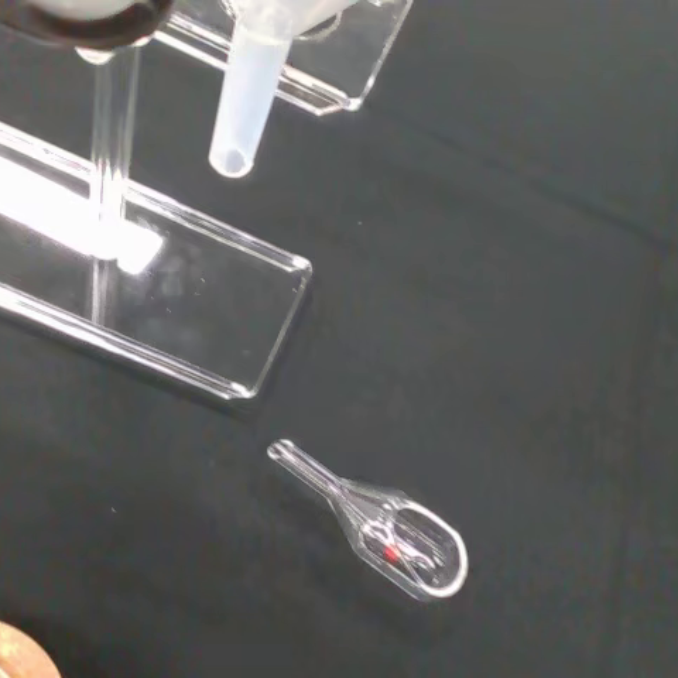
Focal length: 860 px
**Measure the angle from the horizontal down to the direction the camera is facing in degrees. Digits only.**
53

